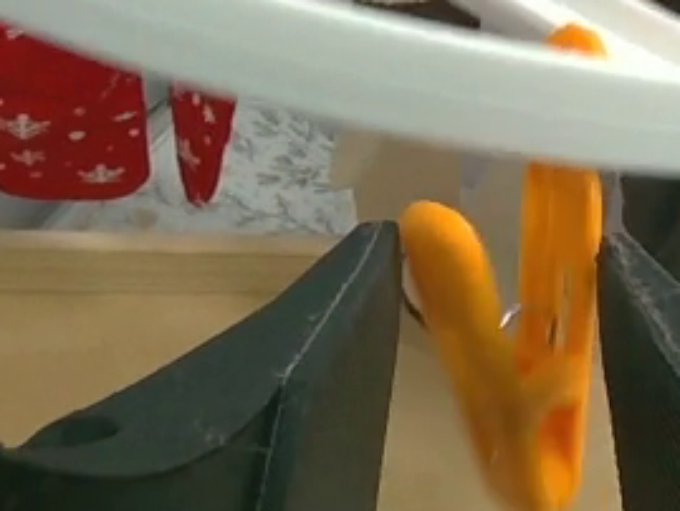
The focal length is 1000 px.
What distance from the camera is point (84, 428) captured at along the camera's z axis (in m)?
0.081

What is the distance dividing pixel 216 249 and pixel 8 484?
24.69 inches

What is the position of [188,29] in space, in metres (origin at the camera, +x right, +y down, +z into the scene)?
(-0.018, -0.027, 0.119)

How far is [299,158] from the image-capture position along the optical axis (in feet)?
2.590

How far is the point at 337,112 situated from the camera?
4.82 inches

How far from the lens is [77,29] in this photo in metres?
0.122

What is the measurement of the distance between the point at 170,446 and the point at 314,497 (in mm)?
24

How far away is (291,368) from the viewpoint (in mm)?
94

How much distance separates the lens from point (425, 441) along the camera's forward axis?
0.662 metres

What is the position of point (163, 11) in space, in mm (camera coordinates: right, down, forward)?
(-21, -29, 119)

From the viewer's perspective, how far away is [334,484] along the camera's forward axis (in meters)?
0.106

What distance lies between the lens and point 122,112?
0.516 meters

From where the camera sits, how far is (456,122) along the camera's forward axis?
12.3 centimetres

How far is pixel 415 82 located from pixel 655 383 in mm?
48

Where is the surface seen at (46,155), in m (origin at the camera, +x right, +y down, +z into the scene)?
(-0.144, -0.051, 0.520)
